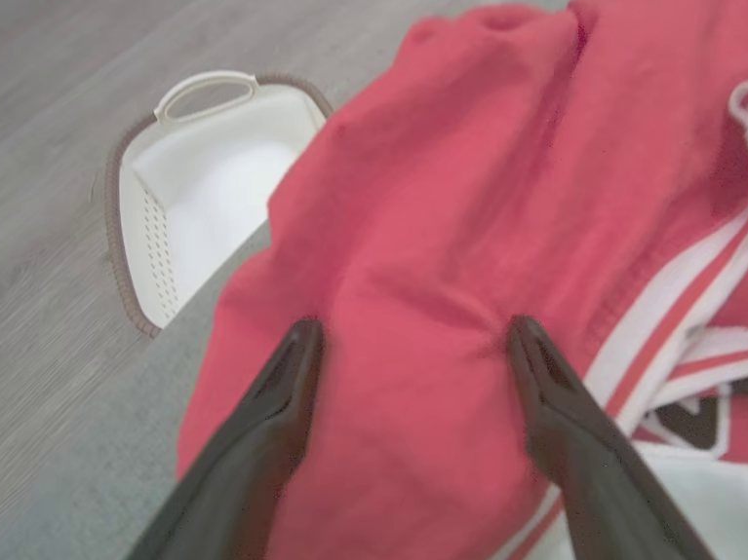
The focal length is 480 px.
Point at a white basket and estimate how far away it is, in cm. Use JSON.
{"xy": [199, 164], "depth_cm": 54.3}
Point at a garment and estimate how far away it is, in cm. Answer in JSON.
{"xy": [692, 167], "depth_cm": 11.7}
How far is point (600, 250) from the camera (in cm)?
11.3
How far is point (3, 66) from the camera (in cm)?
81.4
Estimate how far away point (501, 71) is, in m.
0.12
